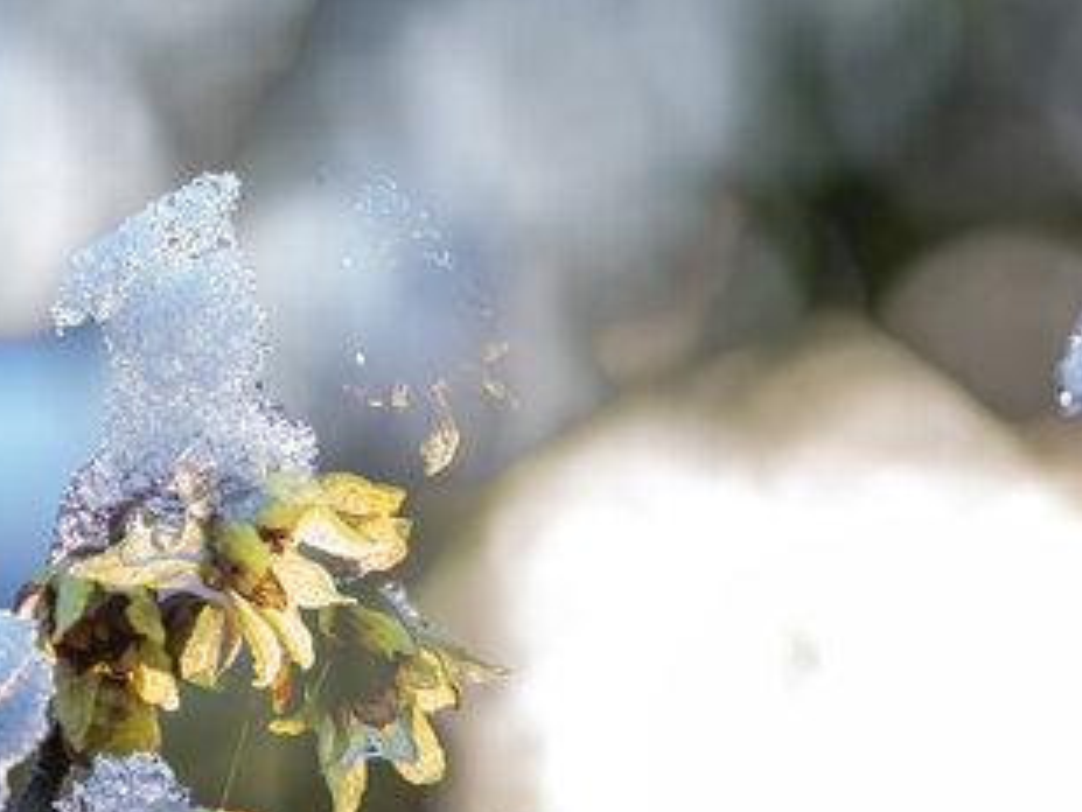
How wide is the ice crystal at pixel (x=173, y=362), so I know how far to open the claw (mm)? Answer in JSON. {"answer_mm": 19}
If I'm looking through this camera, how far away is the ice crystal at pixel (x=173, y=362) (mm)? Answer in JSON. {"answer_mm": 216}
